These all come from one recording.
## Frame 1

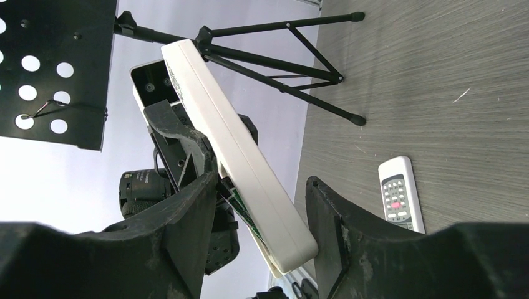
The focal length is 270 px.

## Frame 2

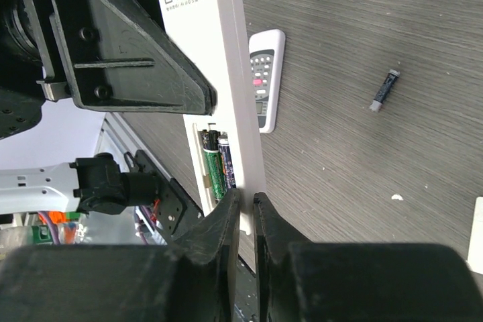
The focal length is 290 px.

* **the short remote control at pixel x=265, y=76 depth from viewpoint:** 0.374 m
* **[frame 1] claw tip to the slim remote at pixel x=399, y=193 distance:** 0.296 m
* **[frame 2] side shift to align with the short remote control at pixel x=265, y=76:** 0.019 m right
